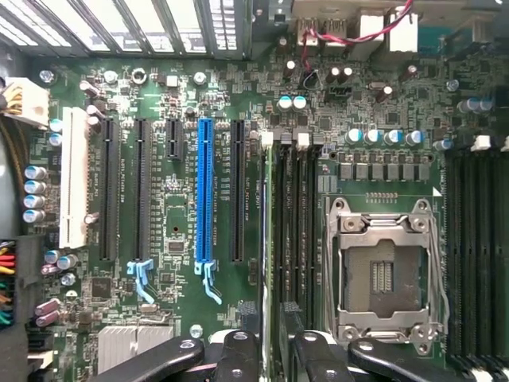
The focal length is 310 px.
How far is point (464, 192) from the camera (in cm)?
20.8
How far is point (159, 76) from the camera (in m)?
0.20
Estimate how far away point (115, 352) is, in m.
0.19
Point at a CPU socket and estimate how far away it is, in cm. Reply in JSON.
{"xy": [384, 256], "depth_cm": 20.3}
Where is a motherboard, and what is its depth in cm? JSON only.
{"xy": [227, 173], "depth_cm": 20.5}
